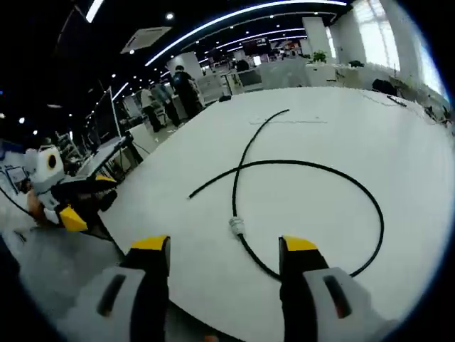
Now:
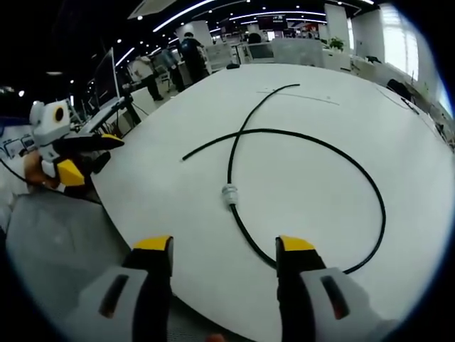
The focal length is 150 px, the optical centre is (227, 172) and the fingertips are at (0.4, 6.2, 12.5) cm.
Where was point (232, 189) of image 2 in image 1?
[238, 221]
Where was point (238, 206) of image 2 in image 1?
[246, 235]
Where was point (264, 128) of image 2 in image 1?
[262, 160]
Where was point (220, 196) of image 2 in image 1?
[228, 228]
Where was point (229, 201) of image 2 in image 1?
[237, 232]
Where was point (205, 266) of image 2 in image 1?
[216, 288]
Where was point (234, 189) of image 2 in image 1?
[241, 220]
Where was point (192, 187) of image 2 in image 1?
[200, 221]
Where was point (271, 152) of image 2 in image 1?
[271, 182]
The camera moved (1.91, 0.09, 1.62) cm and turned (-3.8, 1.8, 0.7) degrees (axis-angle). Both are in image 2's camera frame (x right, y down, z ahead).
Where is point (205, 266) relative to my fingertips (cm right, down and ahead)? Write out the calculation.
In image 1: (216, 288)
Lens distortion: too large to triangulate
Depth by eye ≈ 16.3 cm
Right of the camera ≈ -2.8 cm
Down from the camera ≈ 12.0 cm
From the fingertips = (right, down, depth) - fingertips = (-2.8, 12.0, 16.3) - (0.4, 6.2, 12.5) = (-3.2, 5.8, 3.8) cm
Would closing now pinch that exact spot? no
